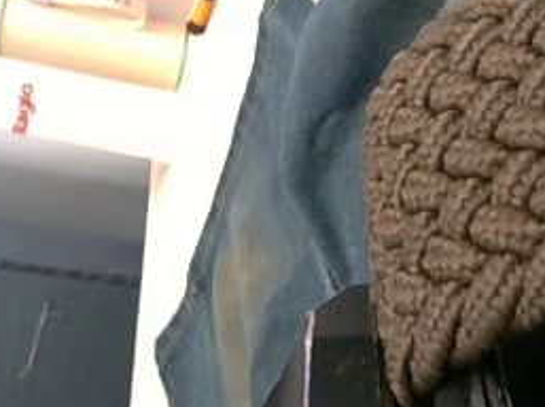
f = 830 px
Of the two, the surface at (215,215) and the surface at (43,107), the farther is the surface at (43,107).
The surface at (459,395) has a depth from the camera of 65 mm.
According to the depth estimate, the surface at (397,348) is 68 mm from the camera.
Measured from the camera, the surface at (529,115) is 65 mm away.
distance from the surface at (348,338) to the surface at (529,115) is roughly 25 mm
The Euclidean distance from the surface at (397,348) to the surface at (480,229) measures 13 mm.
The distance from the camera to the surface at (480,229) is 65 mm.
